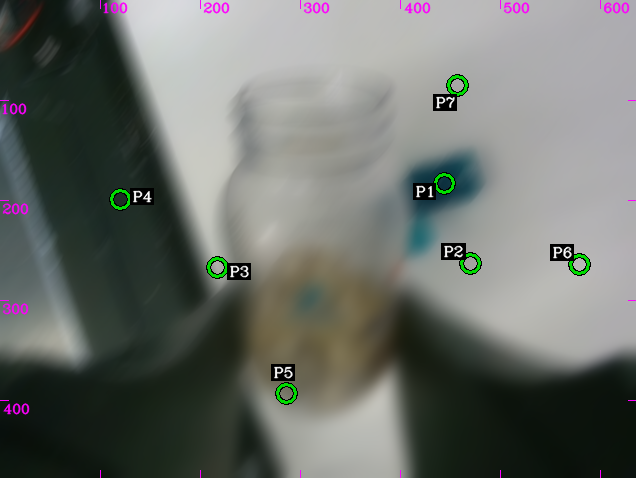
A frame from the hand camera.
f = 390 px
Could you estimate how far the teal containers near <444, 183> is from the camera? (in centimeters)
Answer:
The camera is 35.1 cm from the teal containers near <444, 183>.
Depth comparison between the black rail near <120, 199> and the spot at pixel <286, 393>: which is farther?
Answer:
The black rail near <120, 199>, it's more distant.
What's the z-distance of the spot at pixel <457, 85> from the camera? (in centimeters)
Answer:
That's 37.7 cm.
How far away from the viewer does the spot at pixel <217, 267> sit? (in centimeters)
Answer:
Roughly 38.8 cm from the viewpoint.
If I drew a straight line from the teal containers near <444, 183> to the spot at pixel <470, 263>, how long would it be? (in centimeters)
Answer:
Close to 8.0 cm.
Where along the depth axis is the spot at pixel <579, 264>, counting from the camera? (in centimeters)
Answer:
I'd say 35.9 cm.
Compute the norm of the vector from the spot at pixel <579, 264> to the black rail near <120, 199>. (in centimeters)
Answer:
Looks like 45.3 cm.
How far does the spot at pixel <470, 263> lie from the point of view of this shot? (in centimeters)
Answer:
About 36.7 cm from the camera.
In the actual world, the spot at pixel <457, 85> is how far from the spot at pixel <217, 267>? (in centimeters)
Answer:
Somewhere around 29.6 cm.
